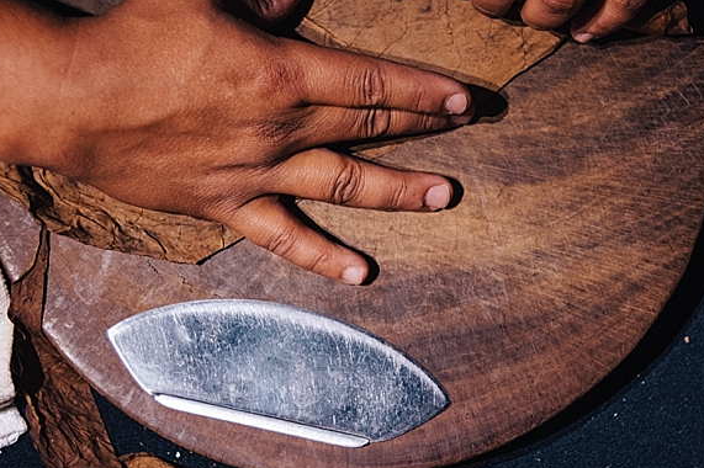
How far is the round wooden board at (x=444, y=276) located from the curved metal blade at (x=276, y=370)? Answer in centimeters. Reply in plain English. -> A straight line from the round wooden board at (x=444, y=276) to the curved metal blade at (x=276, y=370) would be 8.8 cm long.
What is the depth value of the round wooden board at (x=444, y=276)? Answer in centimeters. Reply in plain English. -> The round wooden board at (x=444, y=276) is at a depth of 43.5 cm.
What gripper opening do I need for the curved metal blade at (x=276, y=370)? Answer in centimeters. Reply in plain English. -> Edge to edge, the curved metal blade at (x=276, y=370) spans 5.7 cm.
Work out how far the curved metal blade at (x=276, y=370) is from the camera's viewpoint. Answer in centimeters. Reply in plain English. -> In this image, the depth of the curved metal blade at (x=276, y=370) is roughly 43.7 cm.
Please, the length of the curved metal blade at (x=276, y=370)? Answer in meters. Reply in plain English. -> The estimated length of the curved metal blade at (x=276, y=370) is 0.158 m.
